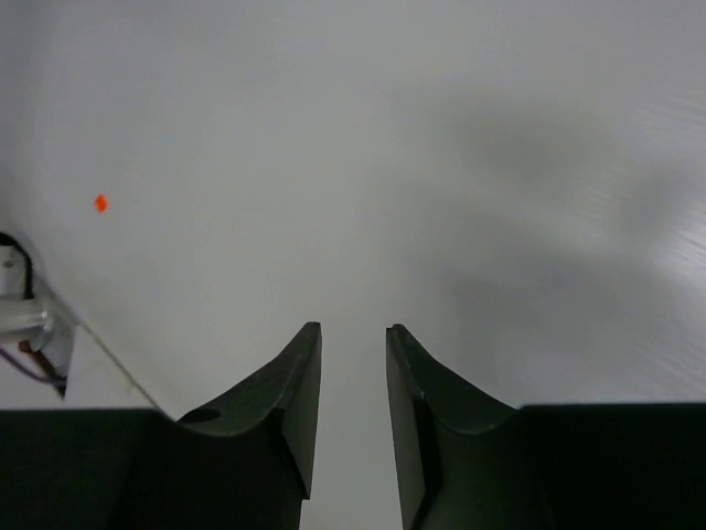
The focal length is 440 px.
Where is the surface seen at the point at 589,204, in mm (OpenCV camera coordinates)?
(123, -35, 232)

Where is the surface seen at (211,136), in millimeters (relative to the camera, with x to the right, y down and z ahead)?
(-133, -119, 384)

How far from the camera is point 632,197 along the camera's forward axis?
221 mm

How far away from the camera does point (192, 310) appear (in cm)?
42.2

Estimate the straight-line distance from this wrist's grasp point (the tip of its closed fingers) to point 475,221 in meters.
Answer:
0.147

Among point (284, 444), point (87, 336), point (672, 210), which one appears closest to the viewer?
point (284, 444)

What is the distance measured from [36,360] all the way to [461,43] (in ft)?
2.149

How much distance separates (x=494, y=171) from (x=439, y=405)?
207 mm

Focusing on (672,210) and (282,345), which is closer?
(672,210)

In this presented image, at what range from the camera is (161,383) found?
464mm

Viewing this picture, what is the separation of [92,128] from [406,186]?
1.325ft

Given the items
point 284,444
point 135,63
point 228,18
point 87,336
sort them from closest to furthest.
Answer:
point 284,444 < point 228,18 < point 135,63 < point 87,336

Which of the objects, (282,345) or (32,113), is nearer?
(282,345)

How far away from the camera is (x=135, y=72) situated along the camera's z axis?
434 millimetres

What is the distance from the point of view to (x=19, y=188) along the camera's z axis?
606 mm

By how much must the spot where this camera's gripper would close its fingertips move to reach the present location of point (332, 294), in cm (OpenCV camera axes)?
(-1.9, -0.4, 18.1)

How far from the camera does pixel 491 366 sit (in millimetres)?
270

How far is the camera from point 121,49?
442mm

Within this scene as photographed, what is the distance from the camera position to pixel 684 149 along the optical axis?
208 mm

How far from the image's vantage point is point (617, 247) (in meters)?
0.227

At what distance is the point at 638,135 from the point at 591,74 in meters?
0.040

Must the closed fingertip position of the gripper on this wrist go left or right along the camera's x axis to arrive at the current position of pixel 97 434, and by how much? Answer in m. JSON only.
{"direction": "left", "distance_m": 0.017}

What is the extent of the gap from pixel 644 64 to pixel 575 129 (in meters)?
0.041

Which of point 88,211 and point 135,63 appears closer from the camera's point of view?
point 135,63

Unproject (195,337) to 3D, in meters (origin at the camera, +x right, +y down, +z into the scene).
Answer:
(-0.162, 0.065, 0.424)

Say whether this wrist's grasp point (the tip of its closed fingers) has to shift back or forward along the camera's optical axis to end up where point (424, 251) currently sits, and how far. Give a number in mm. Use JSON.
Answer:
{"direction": "forward", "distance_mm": 138}

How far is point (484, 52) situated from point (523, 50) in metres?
0.022
